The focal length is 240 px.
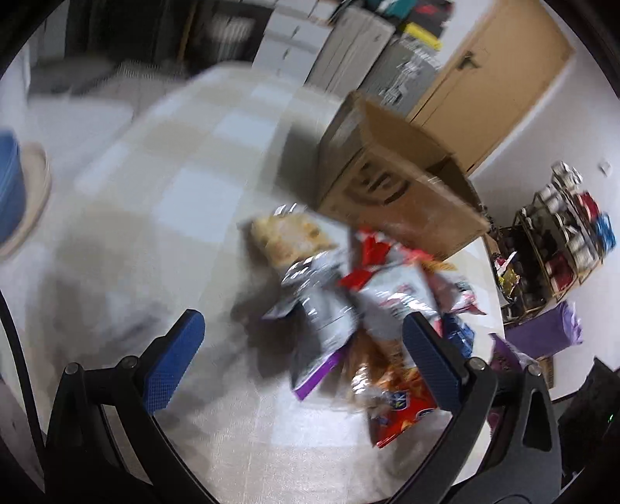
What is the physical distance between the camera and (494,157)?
6.826 feet

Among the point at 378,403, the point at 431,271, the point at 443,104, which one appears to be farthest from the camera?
the point at 443,104

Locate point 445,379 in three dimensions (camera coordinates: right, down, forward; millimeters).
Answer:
(49, 47, 60)

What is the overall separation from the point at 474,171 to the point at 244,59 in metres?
2.818

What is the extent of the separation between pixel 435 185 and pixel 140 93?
1.702 metres

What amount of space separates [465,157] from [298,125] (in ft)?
9.217

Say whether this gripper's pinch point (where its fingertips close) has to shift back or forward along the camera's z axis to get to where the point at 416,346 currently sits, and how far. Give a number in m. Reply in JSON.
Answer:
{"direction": "back", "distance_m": 0.045}

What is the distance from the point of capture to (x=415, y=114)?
6.568ft

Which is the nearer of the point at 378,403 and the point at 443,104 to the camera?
the point at 378,403

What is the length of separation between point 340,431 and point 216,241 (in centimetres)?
20.2

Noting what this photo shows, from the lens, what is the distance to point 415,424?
147mm

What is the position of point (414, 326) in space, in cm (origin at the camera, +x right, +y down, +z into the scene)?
(4.8, 3.6, 9.0)

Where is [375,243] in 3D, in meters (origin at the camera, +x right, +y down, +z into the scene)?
(0.081, 0.001, 0.258)

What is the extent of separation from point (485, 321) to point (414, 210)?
288 mm

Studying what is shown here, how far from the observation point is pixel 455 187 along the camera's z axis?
31.8 centimetres

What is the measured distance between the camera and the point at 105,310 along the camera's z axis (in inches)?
5.24

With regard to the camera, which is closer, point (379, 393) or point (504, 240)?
point (379, 393)

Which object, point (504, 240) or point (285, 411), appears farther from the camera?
point (504, 240)

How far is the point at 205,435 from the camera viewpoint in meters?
0.117

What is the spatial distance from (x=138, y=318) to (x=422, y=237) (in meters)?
0.312

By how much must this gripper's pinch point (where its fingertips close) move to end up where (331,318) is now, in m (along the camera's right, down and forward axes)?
(0.018, 0.015, 0.018)

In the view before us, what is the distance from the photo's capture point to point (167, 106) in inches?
11.17

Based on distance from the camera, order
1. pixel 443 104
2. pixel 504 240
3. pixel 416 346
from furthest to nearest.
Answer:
pixel 443 104
pixel 504 240
pixel 416 346

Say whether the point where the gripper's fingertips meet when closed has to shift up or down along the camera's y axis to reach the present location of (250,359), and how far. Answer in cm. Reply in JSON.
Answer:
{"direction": "down", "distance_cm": 5.5}

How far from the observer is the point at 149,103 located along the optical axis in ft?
3.340

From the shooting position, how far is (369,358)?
16.7 cm

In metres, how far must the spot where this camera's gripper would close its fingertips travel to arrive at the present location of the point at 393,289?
0.062
